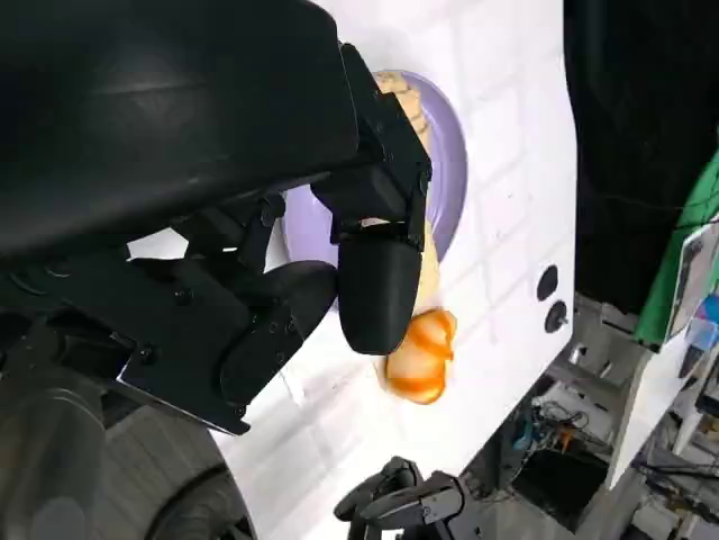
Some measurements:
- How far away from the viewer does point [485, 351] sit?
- approximately 605 millimetres
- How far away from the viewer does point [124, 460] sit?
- approximately 963 millimetres
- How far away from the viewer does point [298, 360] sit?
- approximately 382 millimetres
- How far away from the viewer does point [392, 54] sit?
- approximately 353 millimetres
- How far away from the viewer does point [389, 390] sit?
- approximately 484 millimetres
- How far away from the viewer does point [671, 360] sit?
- approximately 1083 millimetres
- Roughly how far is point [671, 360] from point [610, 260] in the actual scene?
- approximately 362 millimetres
